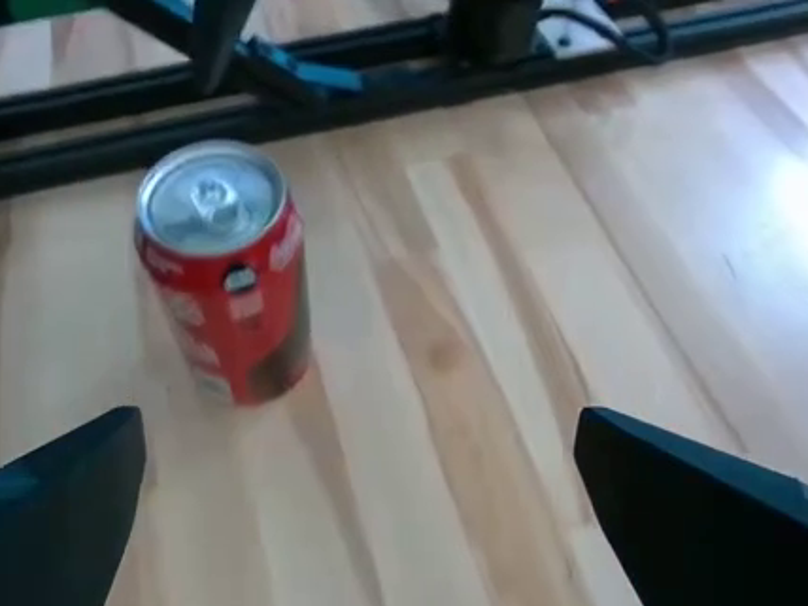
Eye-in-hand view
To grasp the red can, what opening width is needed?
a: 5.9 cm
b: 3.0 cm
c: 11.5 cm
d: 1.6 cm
a
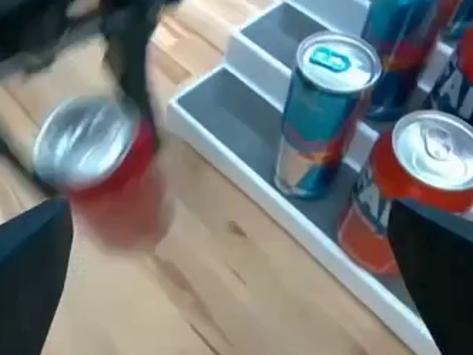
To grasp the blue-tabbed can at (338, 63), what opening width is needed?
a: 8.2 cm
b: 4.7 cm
b
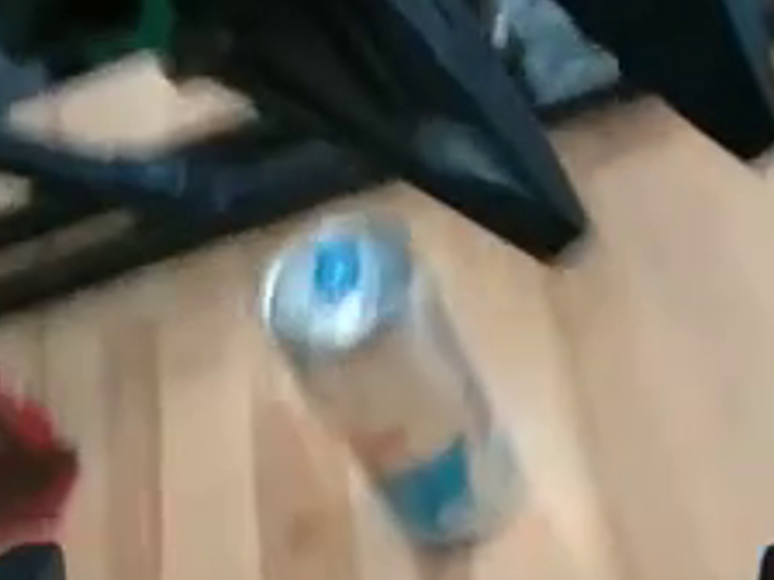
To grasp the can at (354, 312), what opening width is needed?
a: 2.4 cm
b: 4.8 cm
b
